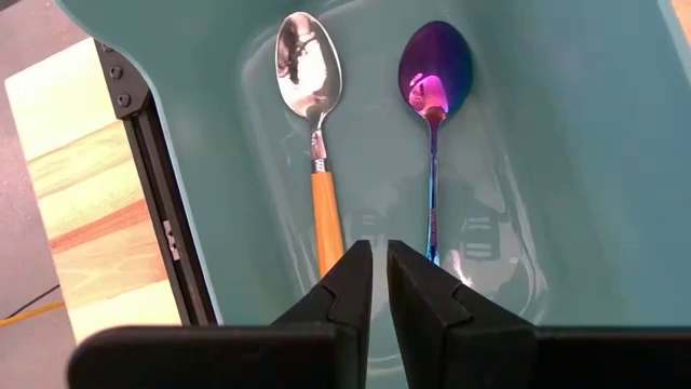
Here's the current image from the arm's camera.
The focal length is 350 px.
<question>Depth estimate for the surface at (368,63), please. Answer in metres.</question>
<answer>0.221 m.</answer>
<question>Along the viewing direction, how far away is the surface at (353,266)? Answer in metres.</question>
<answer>0.085 m.</answer>
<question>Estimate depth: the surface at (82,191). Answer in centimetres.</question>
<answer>26.8 cm.</answer>
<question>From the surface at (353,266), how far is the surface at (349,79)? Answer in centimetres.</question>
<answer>16.7 cm.</answer>
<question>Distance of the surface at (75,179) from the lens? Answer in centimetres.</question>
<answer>26.9 cm.</answer>
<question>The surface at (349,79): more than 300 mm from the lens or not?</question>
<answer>Nope.</answer>
